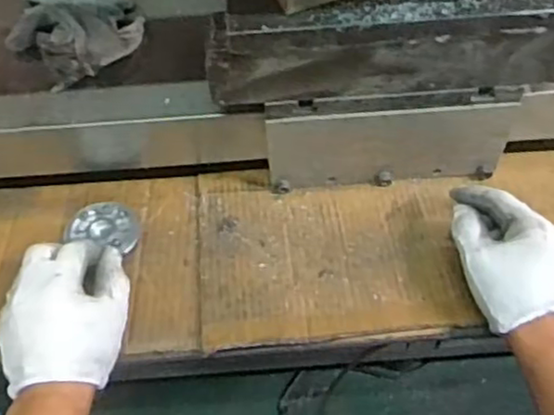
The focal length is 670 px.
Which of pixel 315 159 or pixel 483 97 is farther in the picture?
pixel 315 159

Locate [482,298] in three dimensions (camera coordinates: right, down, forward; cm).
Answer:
(15.6, 6.9, 50.3)

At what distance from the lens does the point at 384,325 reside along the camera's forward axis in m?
0.527

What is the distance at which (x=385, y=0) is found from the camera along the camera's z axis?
1.557ft

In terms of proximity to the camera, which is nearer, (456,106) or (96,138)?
(456,106)

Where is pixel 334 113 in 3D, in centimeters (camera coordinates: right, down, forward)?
(4.8, -7.7, 54.5)

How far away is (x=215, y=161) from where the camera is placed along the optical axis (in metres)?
0.653

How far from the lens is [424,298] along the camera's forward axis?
0.551m

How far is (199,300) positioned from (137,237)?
88mm

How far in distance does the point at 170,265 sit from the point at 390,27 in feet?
0.901

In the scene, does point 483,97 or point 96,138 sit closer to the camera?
point 483,97

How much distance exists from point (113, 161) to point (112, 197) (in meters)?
0.040

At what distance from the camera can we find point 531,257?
0.490m

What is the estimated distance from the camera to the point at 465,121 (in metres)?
0.569

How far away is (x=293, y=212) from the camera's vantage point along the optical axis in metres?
0.611

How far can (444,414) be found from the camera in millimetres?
1262

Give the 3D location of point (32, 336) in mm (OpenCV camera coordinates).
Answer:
(-177, 94, 496)

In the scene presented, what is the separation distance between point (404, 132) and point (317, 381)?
2.744ft

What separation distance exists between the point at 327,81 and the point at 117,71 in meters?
0.199

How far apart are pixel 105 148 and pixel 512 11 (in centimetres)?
39.1

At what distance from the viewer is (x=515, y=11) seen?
46.2 centimetres
